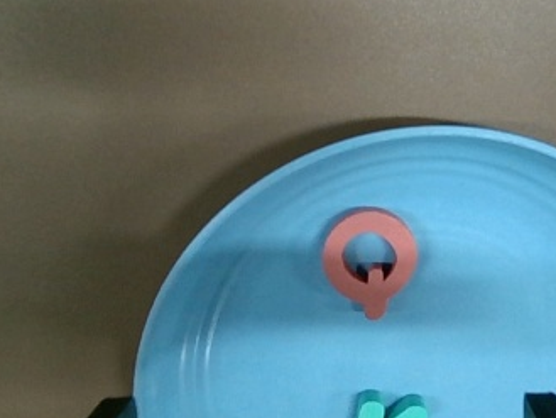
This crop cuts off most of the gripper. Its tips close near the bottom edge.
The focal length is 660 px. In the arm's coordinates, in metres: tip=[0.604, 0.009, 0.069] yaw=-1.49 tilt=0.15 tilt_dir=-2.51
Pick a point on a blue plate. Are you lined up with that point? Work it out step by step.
Blue plate: at (550, 285)
Where the gripper would land: (327, 288)
Gap right in the image ≈ 0.081 m
Gap up in the image ≈ -0.003 m
Image right, in the arm's axes = (cos(yaw), sin(yaw)) = (cos(-1.49), sin(-1.49)) = (0.081, -0.997)
Image up, in the arm's axes = (-sin(yaw), cos(yaw)) = (0.997, 0.081)
Move = gap right * image right + gap up * image up = 0.081 * (0.081, -0.997) + (-0.003) * (0.997, 0.081) = (0.004, -0.081) m
Target = tip + move = (0.604, 0.009) + (0.004, -0.081) = (0.608, -0.072) m
Length of the move = sqrt(0.004^2 + (-0.081)^2) = 0.081 m
Lined up (within 0.02 m)? 0.081 >= 0.02, so no
